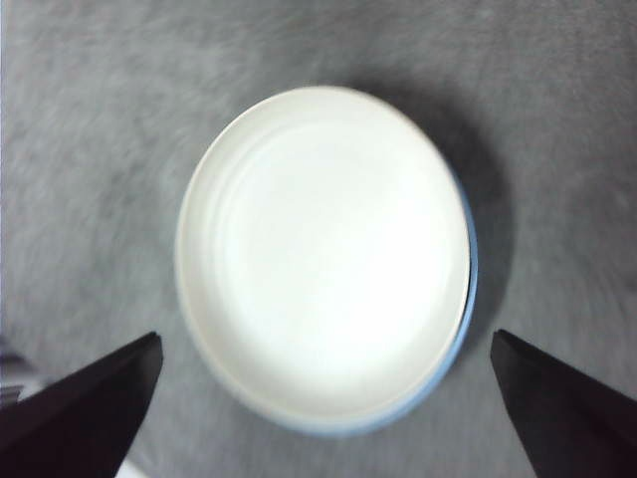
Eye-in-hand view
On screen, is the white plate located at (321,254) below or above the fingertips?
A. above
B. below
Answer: A
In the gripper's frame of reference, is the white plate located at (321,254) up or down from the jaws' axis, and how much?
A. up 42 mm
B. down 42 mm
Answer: B
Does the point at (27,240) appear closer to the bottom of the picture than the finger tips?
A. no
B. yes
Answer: A
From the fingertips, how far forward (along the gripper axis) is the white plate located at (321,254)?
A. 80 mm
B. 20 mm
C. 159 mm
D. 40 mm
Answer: C
